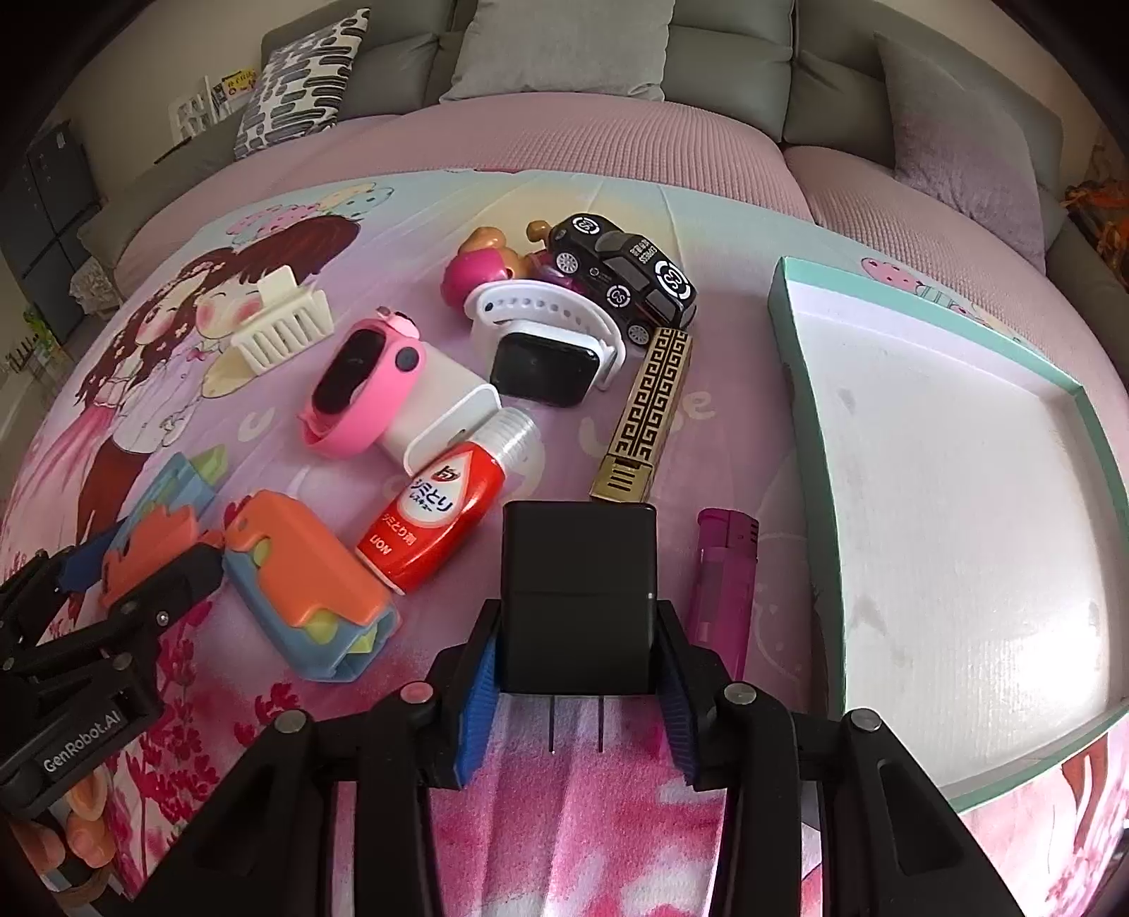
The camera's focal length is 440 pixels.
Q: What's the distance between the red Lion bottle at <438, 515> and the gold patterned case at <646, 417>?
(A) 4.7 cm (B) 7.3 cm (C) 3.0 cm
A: B
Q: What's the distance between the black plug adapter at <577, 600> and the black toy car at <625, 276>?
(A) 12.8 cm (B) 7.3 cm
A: A
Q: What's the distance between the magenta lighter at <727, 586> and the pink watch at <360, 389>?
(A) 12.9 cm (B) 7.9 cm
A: A
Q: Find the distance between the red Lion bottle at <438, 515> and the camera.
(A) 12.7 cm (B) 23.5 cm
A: A
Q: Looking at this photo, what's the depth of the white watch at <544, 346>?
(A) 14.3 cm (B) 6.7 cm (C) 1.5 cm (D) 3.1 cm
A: A
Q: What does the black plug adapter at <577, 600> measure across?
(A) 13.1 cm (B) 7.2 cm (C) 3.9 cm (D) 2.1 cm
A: C
